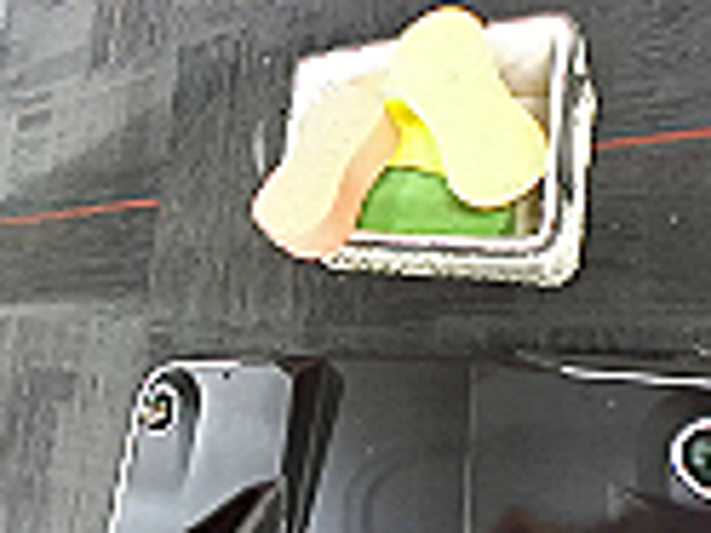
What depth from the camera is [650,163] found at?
646 mm

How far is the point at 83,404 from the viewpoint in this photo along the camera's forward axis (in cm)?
106.8

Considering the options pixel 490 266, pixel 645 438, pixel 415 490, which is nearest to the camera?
pixel 645 438

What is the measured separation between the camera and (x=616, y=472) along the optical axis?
0.373m

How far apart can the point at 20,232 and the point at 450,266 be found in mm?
1197

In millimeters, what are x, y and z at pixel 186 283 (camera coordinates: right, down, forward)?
(-335, 34, 996)

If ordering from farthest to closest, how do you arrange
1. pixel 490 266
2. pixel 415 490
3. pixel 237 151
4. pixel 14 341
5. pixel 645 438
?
pixel 14 341 → pixel 237 151 → pixel 490 266 → pixel 415 490 → pixel 645 438

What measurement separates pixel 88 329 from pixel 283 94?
666 mm

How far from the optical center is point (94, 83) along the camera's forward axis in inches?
50.52

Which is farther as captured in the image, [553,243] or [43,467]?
[43,467]

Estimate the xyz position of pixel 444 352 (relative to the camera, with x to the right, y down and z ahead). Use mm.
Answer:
(129, 125, 727)

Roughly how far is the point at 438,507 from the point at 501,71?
0.539 metres

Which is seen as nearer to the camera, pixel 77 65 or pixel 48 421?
pixel 48 421

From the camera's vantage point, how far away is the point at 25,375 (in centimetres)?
118.0

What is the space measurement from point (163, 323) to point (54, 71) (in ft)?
2.899

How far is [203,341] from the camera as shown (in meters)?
0.946

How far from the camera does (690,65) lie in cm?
64.4

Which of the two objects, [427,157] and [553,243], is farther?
[427,157]

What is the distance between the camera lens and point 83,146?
1.252 meters

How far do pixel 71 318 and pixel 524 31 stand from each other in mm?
1086

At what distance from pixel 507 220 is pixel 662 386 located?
0.998ft

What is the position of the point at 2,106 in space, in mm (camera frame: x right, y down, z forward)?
(-1047, -477, 1489)

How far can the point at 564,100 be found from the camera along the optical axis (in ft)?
1.769
